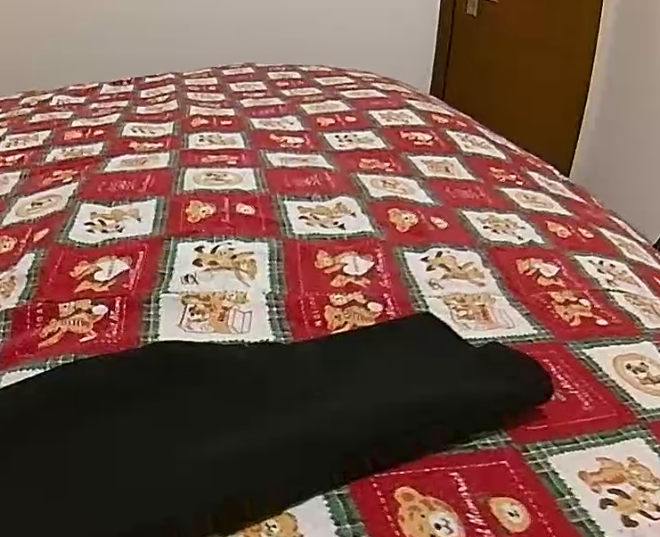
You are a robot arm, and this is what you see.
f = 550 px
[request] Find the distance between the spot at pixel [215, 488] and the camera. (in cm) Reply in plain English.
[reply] The spot at pixel [215, 488] has a depth from the camera of 21.0 cm.
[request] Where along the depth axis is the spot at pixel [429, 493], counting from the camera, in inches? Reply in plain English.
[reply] The z-distance from the camera to the spot at pixel [429, 493] is 8.9 in.
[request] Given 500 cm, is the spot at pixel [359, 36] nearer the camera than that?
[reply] Yes
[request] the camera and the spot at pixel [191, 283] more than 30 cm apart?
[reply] Yes
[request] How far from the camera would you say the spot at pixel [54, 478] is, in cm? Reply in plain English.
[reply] Relative to the camera, the spot at pixel [54, 478] sits at a depth of 20.7 cm.
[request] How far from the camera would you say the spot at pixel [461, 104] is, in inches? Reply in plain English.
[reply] From where the picture was taken, the spot at pixel [461, 104] is about 97.3 in away.
